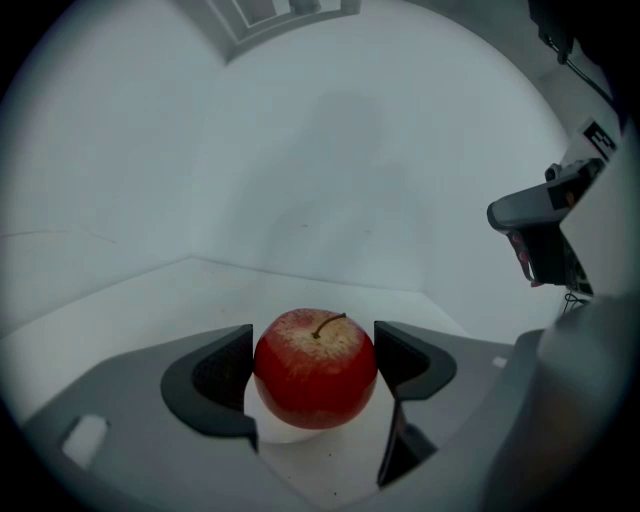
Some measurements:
<question>How far away from the viewer does the point at (224, 236) sit? (in mm) Number only.</question>
<answer>424</answer>
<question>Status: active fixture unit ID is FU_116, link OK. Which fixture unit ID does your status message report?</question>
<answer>FU_116.</answer>
<question>Can you measure the red apple at (316, 368) to the point at (224, 236)? (in mm) Number only.</question>
<answer>479</answer>
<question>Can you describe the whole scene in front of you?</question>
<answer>A red apple with a short stem sits between the two black-padded fingers of my grey gripper. Around it are a plain white surface and white walls, with a soft shadow on the back wall. On the right, a grey and black device and part of a cable are visible.</answer>
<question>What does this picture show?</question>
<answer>It shows a gripper with dark pads around a red apple, inside a plain white-walled space.</answer>
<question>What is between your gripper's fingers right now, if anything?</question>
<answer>A red apple.</answer>
<question>Compared with the point at (377, 230), is the red apple at (316, 368) farther from the camera?</question>
<answer>no</answer>
<question>Report the depth value at the point at (314, 319). (in mm) Number only.</question>
<answer>94</answer>
